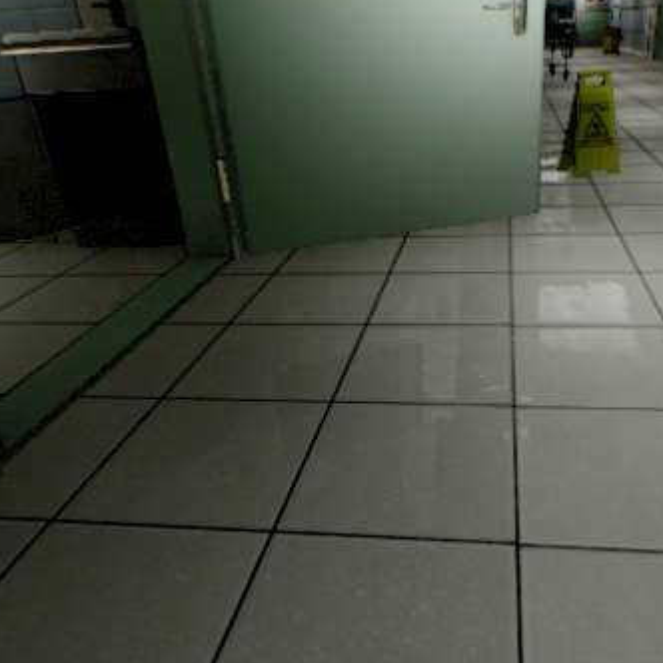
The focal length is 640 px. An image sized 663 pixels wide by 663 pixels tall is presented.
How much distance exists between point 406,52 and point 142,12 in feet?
3.46

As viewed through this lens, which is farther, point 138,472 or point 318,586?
point 138,472

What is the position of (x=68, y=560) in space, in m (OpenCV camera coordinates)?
(-0.51, 0.46, 1.37)

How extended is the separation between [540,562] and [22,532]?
3.56 feet

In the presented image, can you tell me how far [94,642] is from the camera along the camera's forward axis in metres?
1.17

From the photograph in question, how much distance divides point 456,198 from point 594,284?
0.92m

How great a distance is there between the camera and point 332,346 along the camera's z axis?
2098mm

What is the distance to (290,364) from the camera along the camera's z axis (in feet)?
6.63

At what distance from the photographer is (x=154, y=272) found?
9.73 feet

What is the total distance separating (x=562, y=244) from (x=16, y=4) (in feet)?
9.98

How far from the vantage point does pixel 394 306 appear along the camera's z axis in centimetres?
234

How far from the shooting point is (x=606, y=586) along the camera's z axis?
1096 mm

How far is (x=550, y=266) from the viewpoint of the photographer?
2532 millimetres

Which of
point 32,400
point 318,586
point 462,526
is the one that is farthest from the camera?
point 32,400

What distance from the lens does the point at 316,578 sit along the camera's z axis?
1222 millimetres

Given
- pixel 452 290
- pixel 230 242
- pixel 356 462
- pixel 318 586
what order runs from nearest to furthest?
1. pixel 318 586
2. pixel 356 462
3. pixel 452 290
4. pixel 230 242

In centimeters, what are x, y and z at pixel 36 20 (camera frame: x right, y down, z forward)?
(-150, -162, 355)

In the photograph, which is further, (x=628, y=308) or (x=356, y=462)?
(x=628, y=308)

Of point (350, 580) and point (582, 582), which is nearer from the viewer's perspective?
point (582, 582)

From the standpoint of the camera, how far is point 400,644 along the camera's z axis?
1.06 meters

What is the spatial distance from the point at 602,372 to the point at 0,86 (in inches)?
140

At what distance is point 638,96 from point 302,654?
7.91m

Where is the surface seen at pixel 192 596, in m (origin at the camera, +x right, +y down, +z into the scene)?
(-0.25, 0.49, 1.23)
